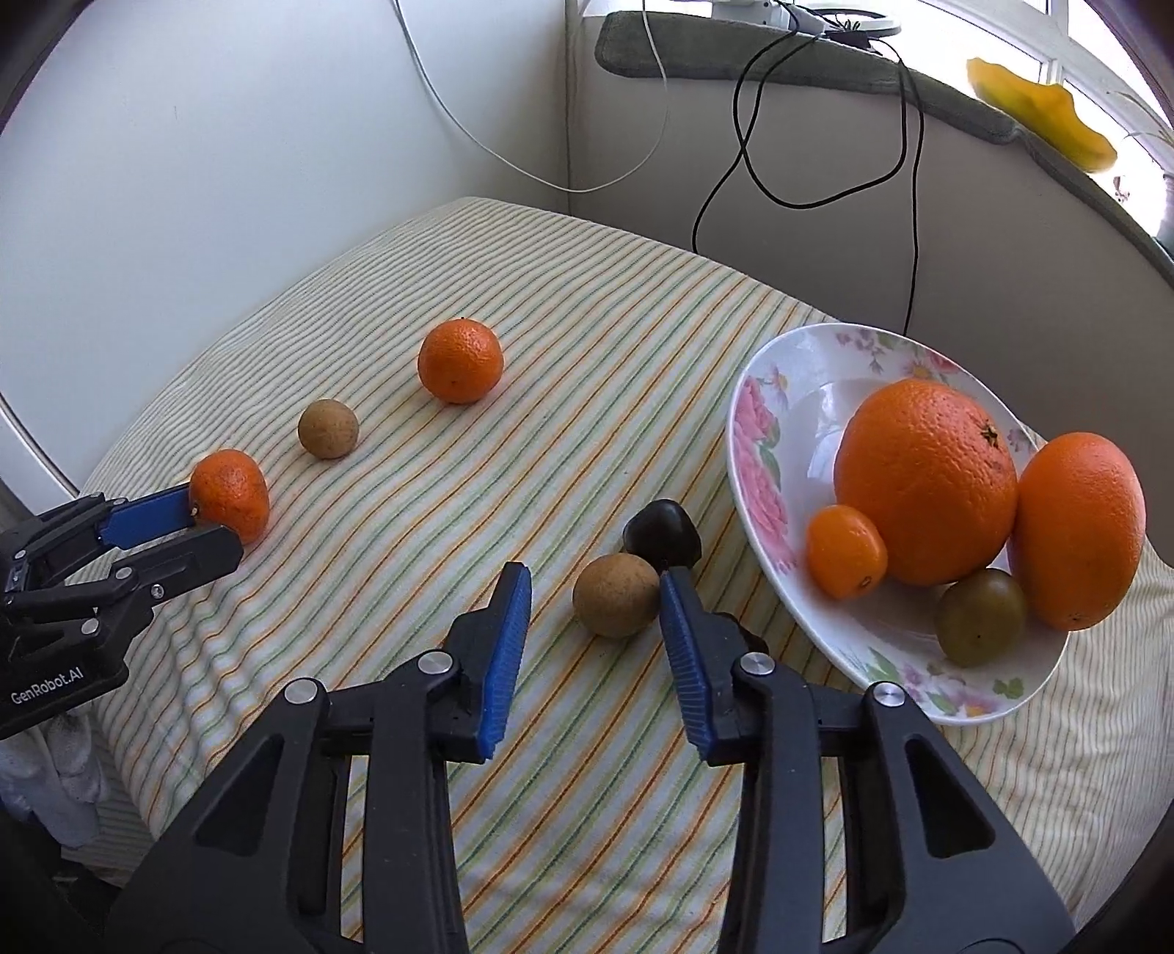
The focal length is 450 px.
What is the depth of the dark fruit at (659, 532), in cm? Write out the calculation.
Real size ≈ 2.4 cm
Edges: (634, 516), (699, 559)
Apparent size = √((699 − 634)² + (559 − 516)²) = 78 px
Distance = focal length × real size / apparent size = 450 × 2.4 / 78 = 13.8 cm
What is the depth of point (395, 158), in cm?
29.2
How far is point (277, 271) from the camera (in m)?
0.261
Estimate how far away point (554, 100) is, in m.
0.382
